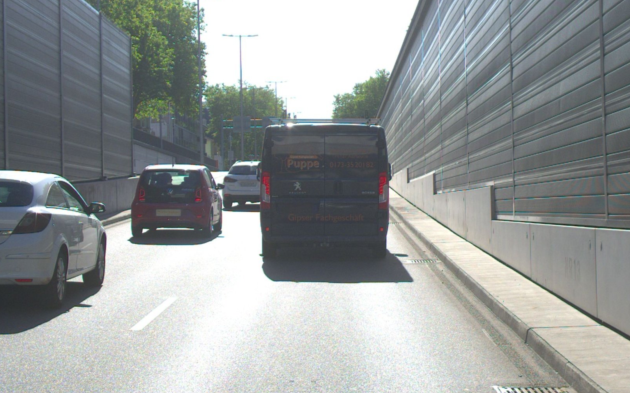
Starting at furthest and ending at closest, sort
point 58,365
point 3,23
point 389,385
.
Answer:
1. point 3,23
2. point 58,365
3. point 389,385

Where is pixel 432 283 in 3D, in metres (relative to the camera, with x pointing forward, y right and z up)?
(17.31, 1.53, -1.13)

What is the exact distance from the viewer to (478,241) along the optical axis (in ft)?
74.7

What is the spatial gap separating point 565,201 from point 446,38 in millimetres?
16735

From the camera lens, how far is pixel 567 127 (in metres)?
13.9

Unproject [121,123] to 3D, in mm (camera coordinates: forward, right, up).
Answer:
(35542, -5136, 1914)

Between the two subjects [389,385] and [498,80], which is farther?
[498,80]

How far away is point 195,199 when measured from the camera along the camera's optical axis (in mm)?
26325

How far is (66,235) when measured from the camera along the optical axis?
13.7 m

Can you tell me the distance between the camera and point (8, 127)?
23956mm

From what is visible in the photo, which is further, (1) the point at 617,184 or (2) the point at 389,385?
(1) the point at 617,184

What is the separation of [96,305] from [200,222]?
473 inches

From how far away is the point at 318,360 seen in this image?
415 inches

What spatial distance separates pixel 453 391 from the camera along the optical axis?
911 centimetres

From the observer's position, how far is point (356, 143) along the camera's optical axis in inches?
804

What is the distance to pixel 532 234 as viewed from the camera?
1637cm

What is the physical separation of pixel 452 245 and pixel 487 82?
275cm

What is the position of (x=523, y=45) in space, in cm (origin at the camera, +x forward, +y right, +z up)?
(1719, 270, 194)

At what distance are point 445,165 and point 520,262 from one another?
14470 mm

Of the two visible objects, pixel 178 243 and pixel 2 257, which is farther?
pixel 178 243

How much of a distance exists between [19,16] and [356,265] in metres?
8.97

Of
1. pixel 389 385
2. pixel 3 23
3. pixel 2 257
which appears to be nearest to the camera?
pixel 389 385

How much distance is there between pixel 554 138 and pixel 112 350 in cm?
615
